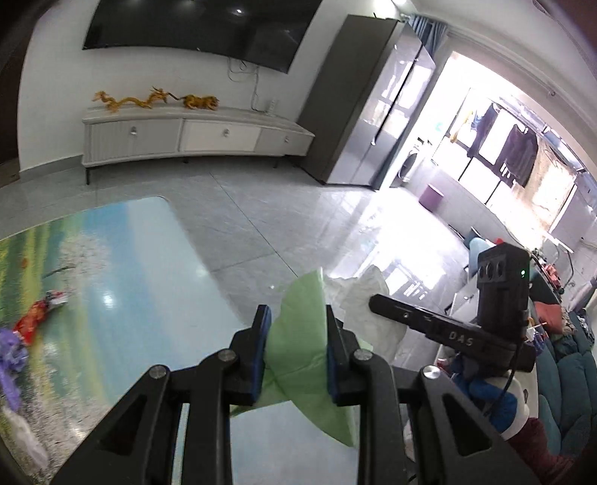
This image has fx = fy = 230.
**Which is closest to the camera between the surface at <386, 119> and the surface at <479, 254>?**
the surface at <479, 254>

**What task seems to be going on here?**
Picking up crumpled scraps or wrappers

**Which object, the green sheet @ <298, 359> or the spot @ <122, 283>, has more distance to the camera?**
the spot @ <122, 283>

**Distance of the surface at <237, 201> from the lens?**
136.5cm

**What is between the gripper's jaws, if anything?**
The gripper is holding a crumpled, light green piece of thin material.

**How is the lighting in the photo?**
The room is fairly bright, with strong daylight from the window making the area there look washed out and reflecting off the floor.

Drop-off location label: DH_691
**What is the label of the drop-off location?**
The drop-off location label is DH_691.

